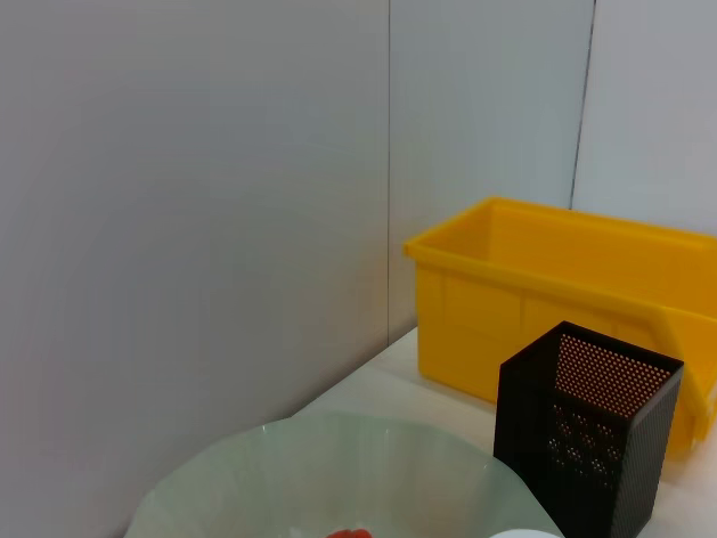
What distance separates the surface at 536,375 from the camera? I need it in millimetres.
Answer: around 411 millimetres
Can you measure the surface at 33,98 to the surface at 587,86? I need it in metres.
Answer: around 0.689 metres
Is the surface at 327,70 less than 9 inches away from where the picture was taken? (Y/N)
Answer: N
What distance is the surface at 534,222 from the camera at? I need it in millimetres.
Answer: around 584 millimetres
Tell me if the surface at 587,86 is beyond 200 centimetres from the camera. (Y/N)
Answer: N
